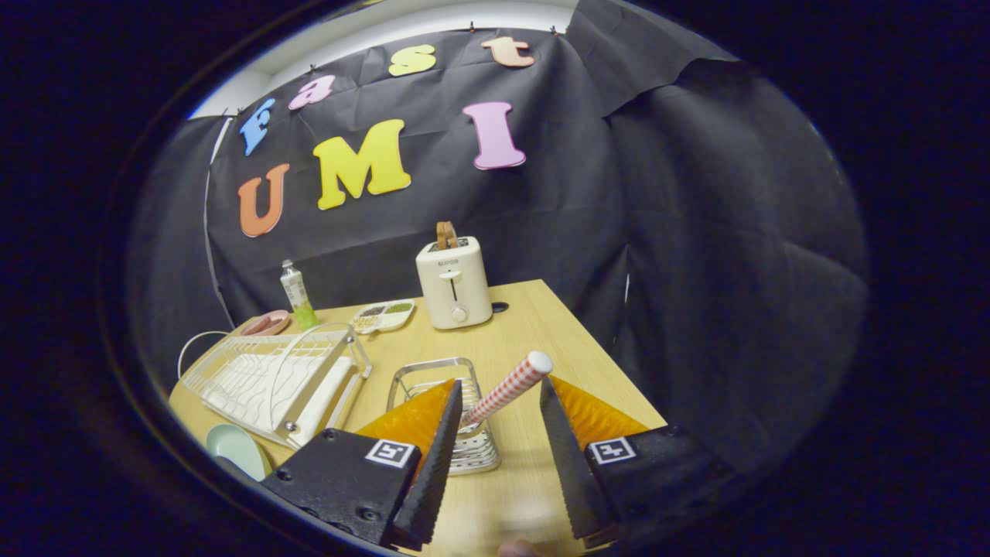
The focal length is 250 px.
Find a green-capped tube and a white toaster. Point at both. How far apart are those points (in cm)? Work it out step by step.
Green-capped tube: pixel (296, 294), depth ≈ 45.2 cm
White toaster: pixel (454, 285), depth ≈ 42.5 cm
Difference in the image plane ≈ 42.1 cm
Depth difference = 45.2 − 42.5 = 2.7 cm
Distance = √(difference in the image plane² + depth difference²) = √(42.1² + 2.7²) = 42.2 cm
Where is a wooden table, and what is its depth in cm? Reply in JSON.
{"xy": [541, 333], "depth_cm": 39.5}
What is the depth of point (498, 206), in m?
0.677
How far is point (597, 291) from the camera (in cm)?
79.4
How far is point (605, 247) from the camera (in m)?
0.742
